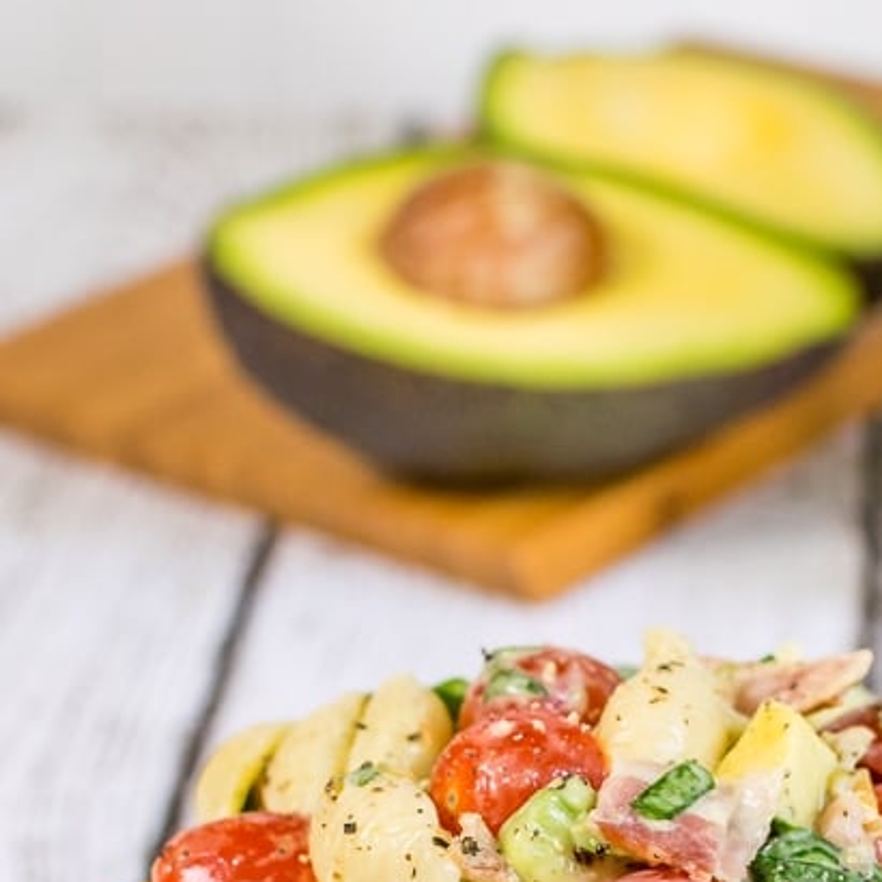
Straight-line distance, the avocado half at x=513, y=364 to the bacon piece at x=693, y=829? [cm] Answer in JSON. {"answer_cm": 29.3}
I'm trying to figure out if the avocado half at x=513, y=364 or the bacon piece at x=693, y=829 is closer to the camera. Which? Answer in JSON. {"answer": "bacon piece"}
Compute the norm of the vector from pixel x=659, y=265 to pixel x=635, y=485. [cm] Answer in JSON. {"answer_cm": 4.3}
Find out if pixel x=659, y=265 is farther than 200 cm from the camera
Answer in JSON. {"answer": false}
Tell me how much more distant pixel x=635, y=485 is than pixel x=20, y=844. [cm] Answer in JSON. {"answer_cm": 9.7}
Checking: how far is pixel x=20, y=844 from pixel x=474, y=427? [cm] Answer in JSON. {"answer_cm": 12.3}
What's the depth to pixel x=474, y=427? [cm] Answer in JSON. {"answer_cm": 71.4}
